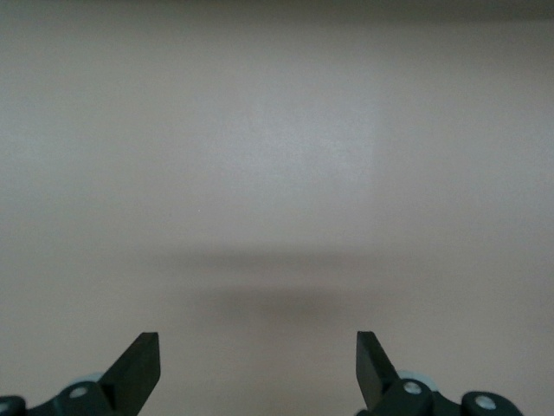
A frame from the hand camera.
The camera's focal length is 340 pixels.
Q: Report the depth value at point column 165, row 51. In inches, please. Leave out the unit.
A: 20.2
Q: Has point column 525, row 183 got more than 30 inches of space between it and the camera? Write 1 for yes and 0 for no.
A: 0
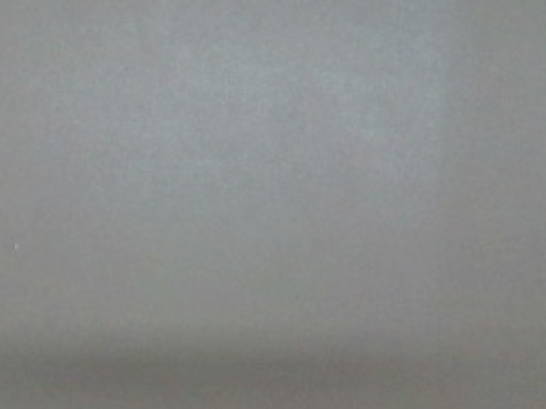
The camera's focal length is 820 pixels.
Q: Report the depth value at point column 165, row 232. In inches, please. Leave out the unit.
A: 20.4
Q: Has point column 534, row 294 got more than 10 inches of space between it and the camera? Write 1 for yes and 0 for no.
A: 1
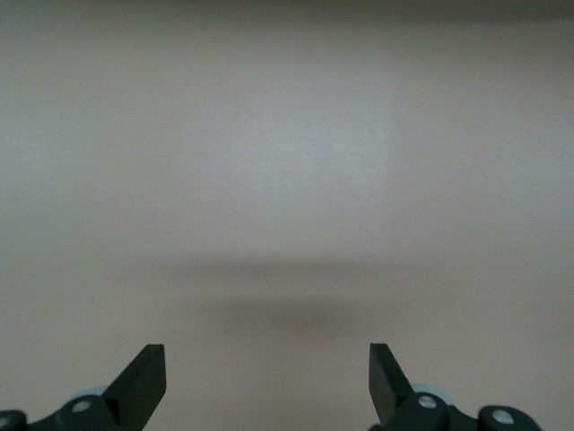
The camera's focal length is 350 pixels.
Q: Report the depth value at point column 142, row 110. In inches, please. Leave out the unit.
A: 20.4
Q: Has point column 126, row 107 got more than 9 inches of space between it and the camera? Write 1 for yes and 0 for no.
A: 1
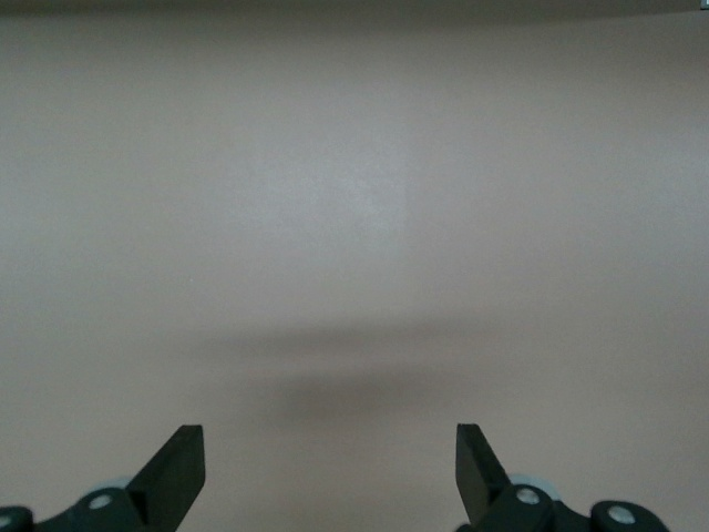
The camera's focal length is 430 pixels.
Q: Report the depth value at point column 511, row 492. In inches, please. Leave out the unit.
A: 4.2
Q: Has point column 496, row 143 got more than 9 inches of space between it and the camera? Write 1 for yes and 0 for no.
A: 1
